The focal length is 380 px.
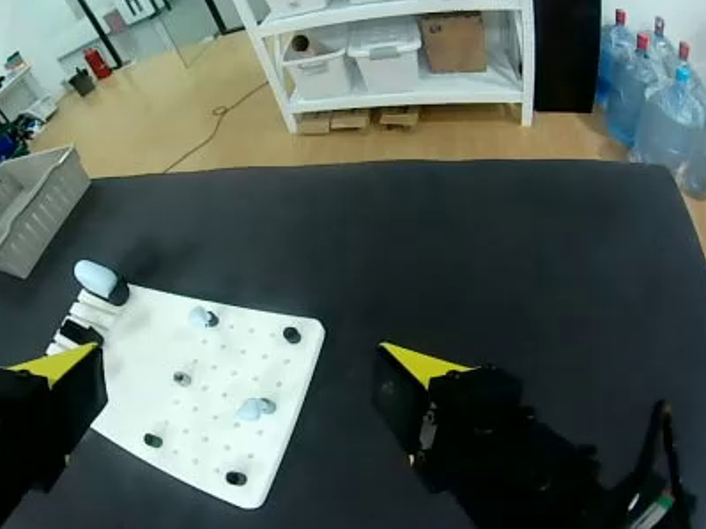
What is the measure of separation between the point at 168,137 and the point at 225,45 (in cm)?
144.0

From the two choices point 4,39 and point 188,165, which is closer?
point 188,165

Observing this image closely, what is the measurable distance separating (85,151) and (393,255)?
9.808ft

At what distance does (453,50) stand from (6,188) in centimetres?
170.2

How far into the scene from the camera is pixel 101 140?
231.9 cm

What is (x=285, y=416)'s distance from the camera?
258mm

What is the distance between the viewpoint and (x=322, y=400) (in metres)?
0.267

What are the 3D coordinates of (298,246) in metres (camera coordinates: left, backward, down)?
(0.053, -0.358, -0.017)

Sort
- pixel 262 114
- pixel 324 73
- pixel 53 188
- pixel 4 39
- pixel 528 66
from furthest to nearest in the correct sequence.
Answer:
pixel 4 39 > pixel 262 114 > pixel 324 73 > pixel 528 66 > pixel 53 188

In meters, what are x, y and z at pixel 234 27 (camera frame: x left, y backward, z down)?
(1.064, -3.047, -2.360)

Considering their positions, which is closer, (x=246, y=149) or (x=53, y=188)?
(x=53, y=188)

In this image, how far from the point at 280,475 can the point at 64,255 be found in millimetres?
435

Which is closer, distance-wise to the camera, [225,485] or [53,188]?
[225,485]

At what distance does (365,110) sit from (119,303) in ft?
5.200

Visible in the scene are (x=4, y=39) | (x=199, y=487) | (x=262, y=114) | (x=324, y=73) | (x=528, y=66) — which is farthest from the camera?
(x=4, y=39)

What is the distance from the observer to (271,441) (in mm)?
247

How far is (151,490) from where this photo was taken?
23.0 cm

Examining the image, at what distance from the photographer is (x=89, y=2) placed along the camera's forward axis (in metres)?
2.671

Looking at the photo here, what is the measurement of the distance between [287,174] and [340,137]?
1.359 meters

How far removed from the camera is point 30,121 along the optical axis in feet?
9.557

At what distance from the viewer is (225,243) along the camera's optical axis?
377 millimetres

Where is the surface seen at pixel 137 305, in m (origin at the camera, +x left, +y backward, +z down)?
(0.217, -0.338, 0.047)

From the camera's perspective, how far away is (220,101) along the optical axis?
2.180 meters
